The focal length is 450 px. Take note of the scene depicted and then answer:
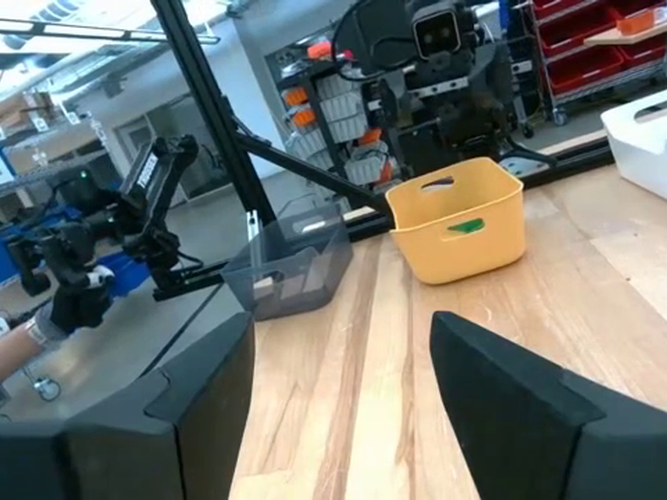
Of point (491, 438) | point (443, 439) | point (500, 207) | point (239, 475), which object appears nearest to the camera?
point (491, 438)

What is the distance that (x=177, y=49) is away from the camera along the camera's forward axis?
0.656m

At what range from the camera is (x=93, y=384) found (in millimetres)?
2310

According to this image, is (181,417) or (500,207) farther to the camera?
(500,207)

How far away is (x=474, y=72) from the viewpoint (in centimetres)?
43.2

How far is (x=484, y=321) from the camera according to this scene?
0.421 metres

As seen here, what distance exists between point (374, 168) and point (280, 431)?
2.525m

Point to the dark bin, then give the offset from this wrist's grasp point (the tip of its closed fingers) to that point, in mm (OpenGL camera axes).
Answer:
(317, 279), offset (-22, -18, -447)

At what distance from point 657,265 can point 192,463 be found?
0.458m

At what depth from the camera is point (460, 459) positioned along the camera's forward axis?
0.961ft

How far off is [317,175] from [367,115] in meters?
0.176

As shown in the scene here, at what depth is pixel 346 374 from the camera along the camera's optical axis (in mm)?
421

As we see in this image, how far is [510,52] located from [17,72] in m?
4.789

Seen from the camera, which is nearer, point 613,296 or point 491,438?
point 491,438

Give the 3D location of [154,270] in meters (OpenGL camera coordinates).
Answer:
(-0.343, -0.039, -0.834)

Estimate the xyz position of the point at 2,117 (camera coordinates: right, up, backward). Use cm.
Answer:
(-299.1, 120.0, -379.4)

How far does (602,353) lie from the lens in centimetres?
33.5

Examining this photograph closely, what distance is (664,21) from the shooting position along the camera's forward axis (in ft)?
7.168
